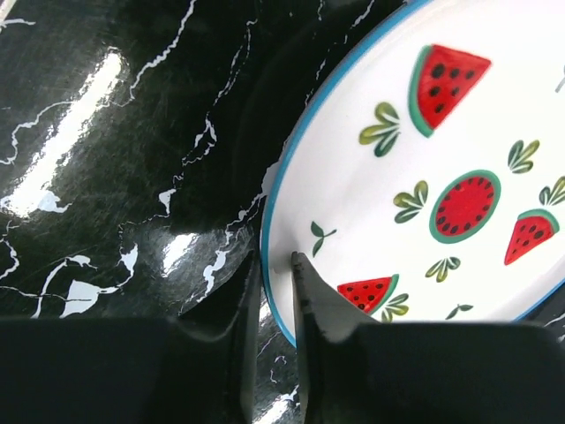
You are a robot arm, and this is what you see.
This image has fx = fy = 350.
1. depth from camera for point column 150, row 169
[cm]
14.3cm
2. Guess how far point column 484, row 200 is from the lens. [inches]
6.8in
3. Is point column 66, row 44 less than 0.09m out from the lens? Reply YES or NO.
NO
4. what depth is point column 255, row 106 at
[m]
0.145m
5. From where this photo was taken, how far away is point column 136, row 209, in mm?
149mm
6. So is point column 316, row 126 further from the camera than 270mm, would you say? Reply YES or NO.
NO
